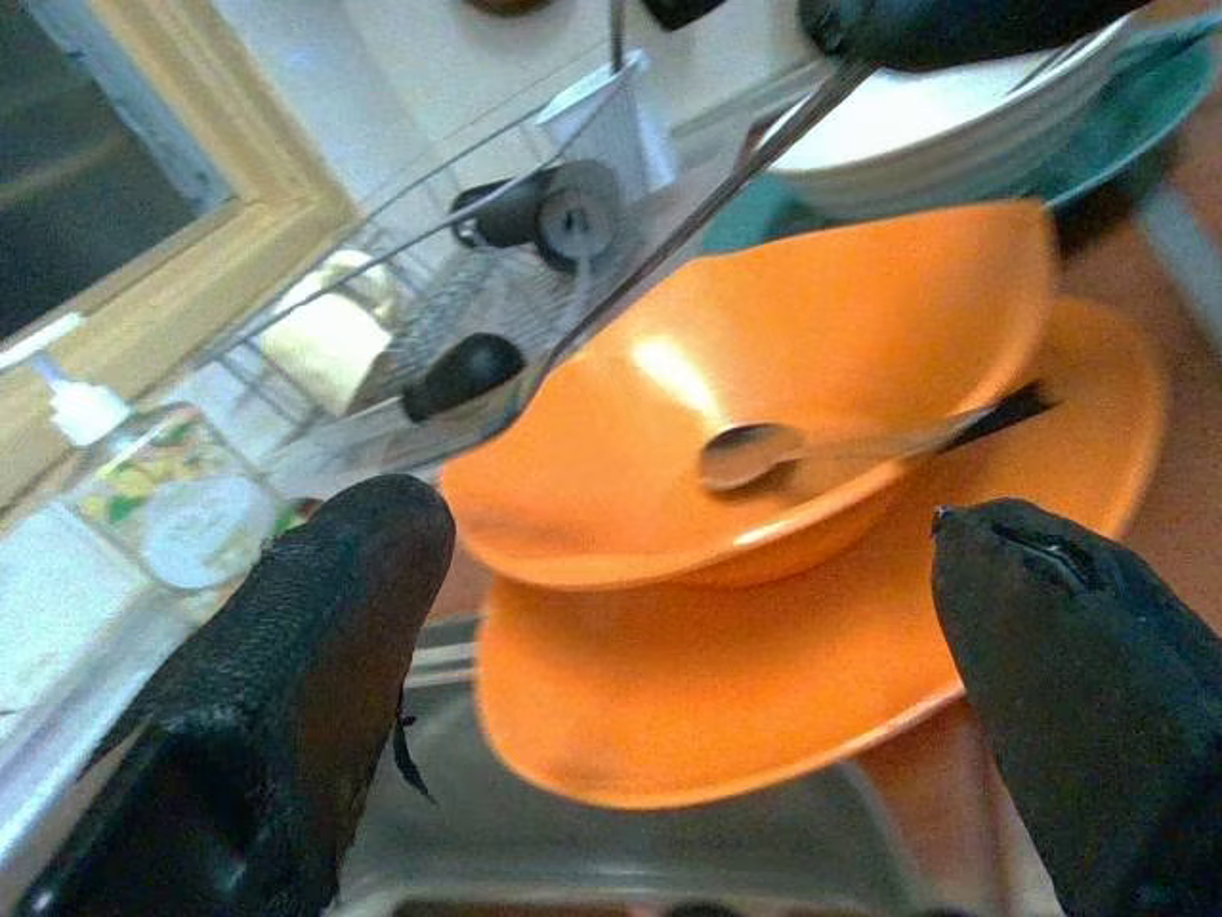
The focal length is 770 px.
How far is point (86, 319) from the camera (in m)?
0.52
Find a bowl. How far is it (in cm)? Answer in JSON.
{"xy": [652, 390], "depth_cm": 30.9}
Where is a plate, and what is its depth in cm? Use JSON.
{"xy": [655, 696], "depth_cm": 20.8}
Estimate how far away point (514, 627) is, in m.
0.25
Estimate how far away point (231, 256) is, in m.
0.58
